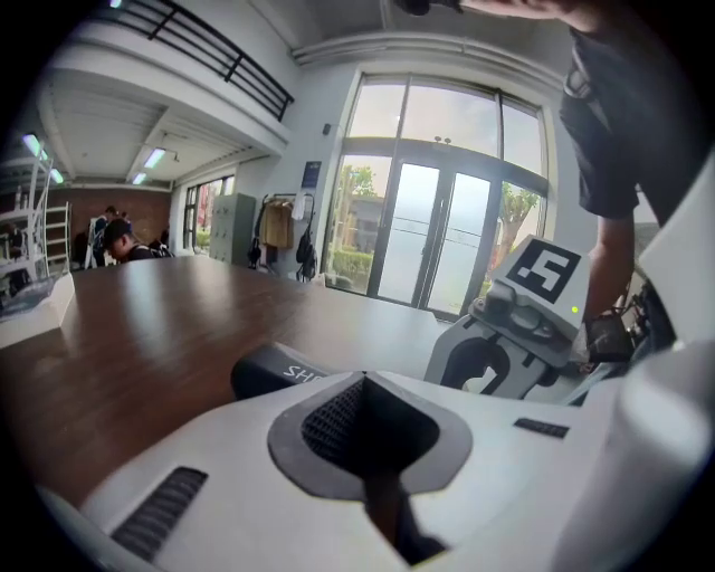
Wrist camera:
distance from camera to the point at (323, 158): 2.26 m
depth at the point at (455, 163): 2.04 m
the point at (247, 182) z distance from camera: 2.73 m
depth of the point at (454, 173): 2.08 m
the point at (273, 270) vs the point at (446, 160) nearer: the point at (446, 160)
the point at (247, 182) → the point at (323, 158) length: 1.78 m
